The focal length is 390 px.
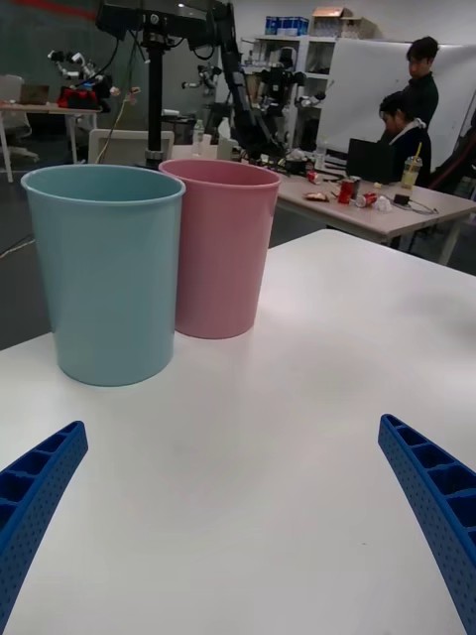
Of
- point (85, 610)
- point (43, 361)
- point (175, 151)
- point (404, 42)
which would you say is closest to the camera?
point (85, 610)

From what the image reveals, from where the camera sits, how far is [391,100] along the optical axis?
2.647 metres

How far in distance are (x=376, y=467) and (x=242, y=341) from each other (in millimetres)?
253

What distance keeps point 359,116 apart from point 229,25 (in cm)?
582.9

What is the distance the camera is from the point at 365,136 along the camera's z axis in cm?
584.2

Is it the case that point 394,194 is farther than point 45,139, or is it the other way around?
point 45,139

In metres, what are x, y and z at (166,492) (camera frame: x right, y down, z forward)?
(-0.064, 0.158, 0.354)

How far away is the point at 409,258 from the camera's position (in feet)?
3.149

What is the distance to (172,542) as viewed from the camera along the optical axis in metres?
0.315

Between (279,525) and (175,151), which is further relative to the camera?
(175,151)

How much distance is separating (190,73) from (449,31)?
4.444 meters

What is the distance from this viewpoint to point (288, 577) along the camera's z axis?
0.300 meters

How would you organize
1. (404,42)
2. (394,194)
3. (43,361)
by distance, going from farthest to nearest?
1. (404,42)
2. (394,194)
3. (43,361)

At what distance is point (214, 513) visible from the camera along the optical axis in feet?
1.116

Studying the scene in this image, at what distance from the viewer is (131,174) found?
1.570 feet

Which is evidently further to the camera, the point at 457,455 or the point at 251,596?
the point at 457,455

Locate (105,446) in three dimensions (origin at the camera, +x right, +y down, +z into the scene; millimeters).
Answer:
(-131, 128, 390)

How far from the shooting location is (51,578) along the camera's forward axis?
0.284m

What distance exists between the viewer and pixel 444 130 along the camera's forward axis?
205.13 inches

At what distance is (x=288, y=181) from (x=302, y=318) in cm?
161.3

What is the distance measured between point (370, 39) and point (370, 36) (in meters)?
0.039

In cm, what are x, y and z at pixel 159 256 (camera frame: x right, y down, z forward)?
(-8.0, -6.6, 40.7)

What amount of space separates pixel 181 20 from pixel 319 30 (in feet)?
23.046
